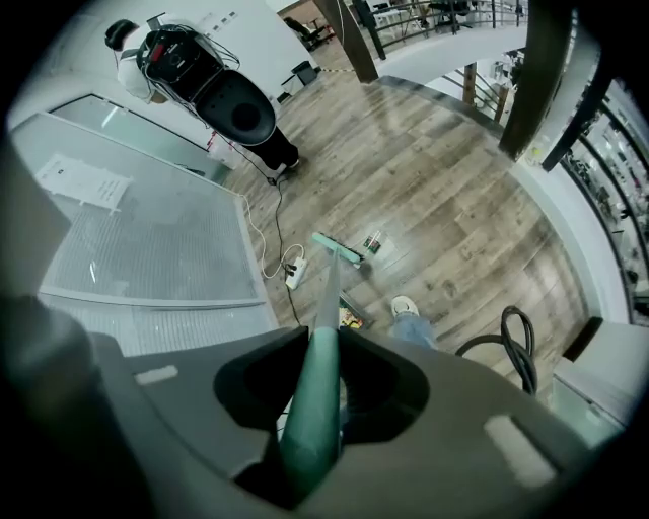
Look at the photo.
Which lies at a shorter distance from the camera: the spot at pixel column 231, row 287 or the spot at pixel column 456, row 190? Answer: The spot at pixel column 456, row 190
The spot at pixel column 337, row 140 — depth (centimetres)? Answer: Roughly 113.2cm
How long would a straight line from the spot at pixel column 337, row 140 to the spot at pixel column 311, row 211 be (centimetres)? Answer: Roughly 67.4cm
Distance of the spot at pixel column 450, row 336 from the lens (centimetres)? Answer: Roughly 58.3cm
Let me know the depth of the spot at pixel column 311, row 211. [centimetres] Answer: Roughly 112.8cm
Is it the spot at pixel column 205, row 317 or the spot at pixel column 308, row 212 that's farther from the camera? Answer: The spot at pixel column 308, row 212
